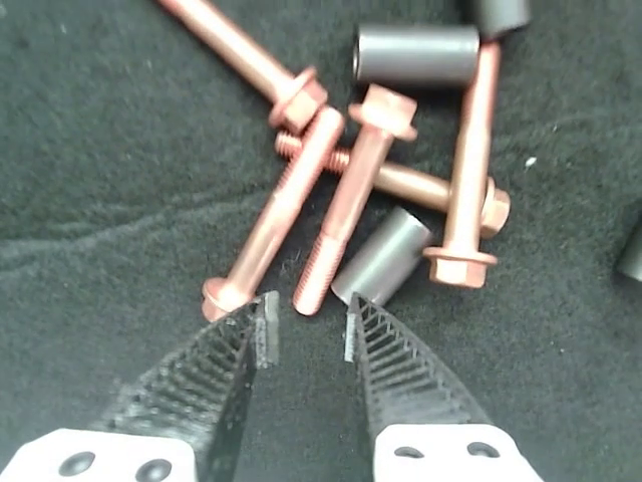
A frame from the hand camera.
How far does the point at (133, 451) lie from the point of view of this shot? A rough figure will do.
0.07 metres, roughly.
How far away does the point at (86, 403) sit from the point where this was shot? A rough figure will do.
It's roughly 0.17 metres from the lens.
Camera-to-point at (293, 44) range? A rough figure will do.
Roughly 0.16 metres from the viewpoint.
From where this photo was taken, how far away is the point at (88, 253)? A rough figure will do.
The point at (88, 253) sits about 0.16 metres away.
distance from camera to the point at (464, 461)? A rough figure will do.
Its depth is about 0.07 metres.
